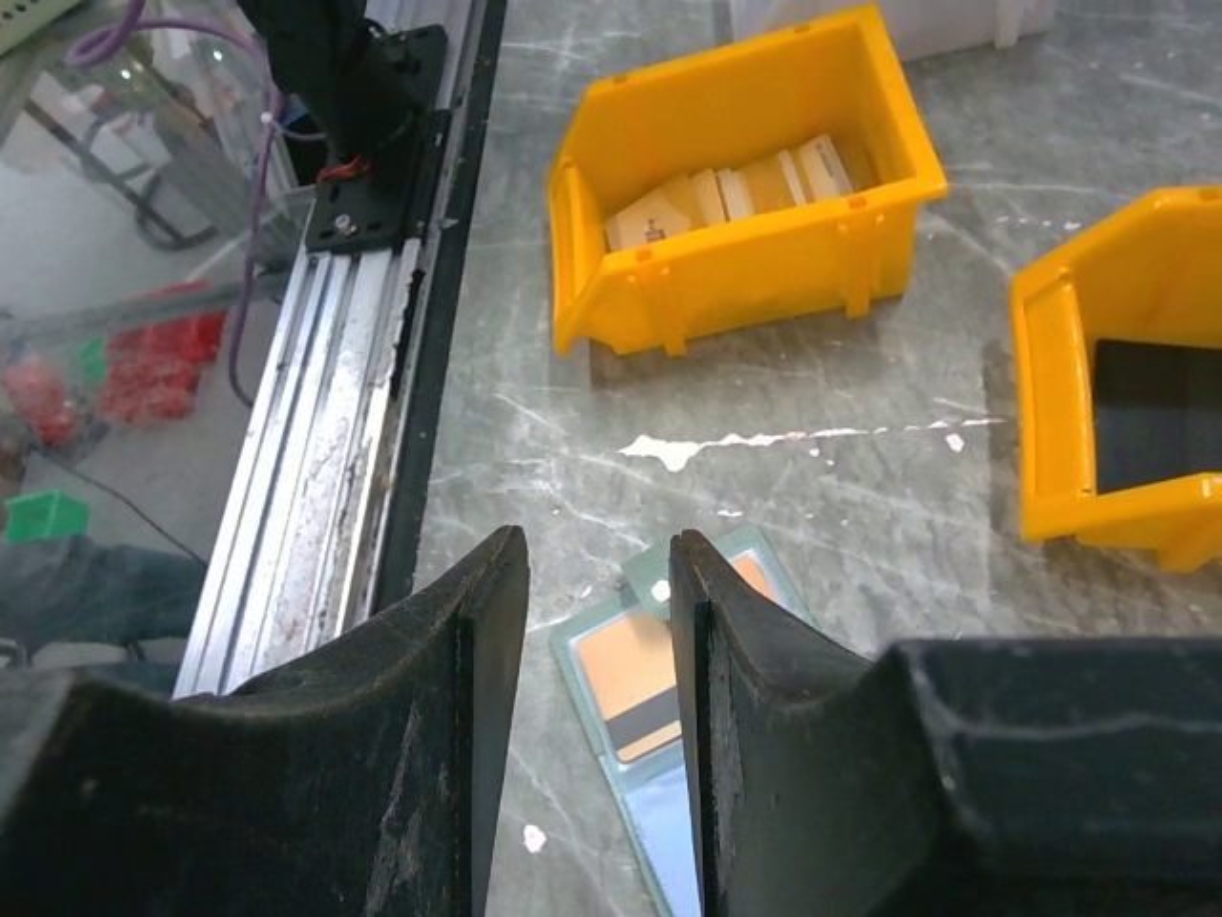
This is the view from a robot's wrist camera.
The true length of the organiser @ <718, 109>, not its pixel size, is 18 cm.
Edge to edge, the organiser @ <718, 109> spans 13 cm.
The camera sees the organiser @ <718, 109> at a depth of 38 cm.
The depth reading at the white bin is 41 cm.
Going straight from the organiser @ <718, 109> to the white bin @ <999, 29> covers 17 cm.
